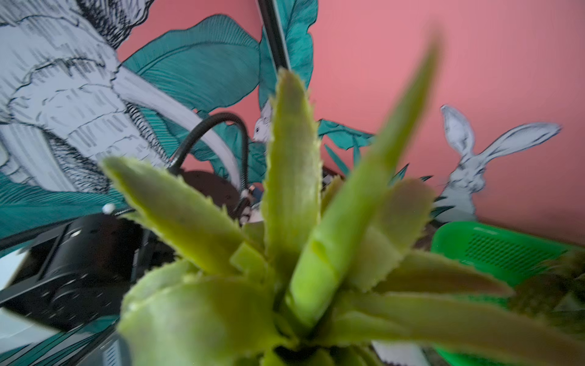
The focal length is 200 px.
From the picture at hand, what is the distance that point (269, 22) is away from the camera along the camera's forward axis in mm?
586

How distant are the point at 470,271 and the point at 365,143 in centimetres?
58.5

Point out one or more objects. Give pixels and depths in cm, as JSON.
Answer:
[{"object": "green perforated basket", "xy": [494, 250], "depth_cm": 43.8}]

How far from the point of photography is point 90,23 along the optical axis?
14.54 inches

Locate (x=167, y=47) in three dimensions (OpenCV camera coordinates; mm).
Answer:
(-273, -292, 458)

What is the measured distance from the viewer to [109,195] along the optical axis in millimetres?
482

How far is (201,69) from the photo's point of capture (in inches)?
20.37

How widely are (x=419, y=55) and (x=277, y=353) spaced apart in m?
0.516

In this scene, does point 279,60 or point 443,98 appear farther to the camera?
point 279,60

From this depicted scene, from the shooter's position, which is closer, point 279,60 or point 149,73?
point 149,73

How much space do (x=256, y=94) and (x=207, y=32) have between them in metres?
0.195

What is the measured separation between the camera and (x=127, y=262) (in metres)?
0.180

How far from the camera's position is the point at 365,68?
496 mm

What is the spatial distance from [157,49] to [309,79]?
39.9cm

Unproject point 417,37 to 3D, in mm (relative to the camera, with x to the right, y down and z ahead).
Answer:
(247, -269, 394)

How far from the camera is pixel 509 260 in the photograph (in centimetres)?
43.1

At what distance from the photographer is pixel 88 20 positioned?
1.201ft

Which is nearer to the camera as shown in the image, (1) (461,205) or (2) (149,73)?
(2) (149,73)
